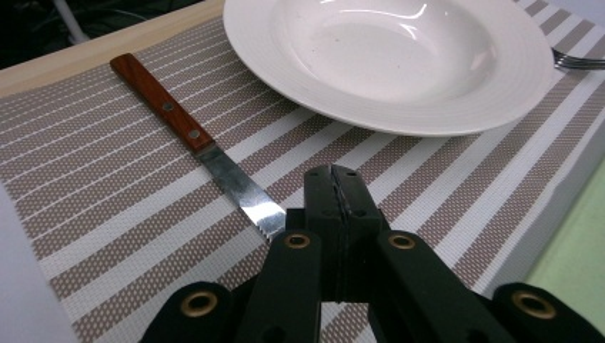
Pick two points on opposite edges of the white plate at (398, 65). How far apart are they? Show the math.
Actual span ~ 17.9 cm
Edge pixels: (248, 67), (554, 67)
Apparent span = 554 - 248 = 306 px
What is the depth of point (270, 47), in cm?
18.3
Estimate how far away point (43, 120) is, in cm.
17.8
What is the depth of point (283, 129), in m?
0.187
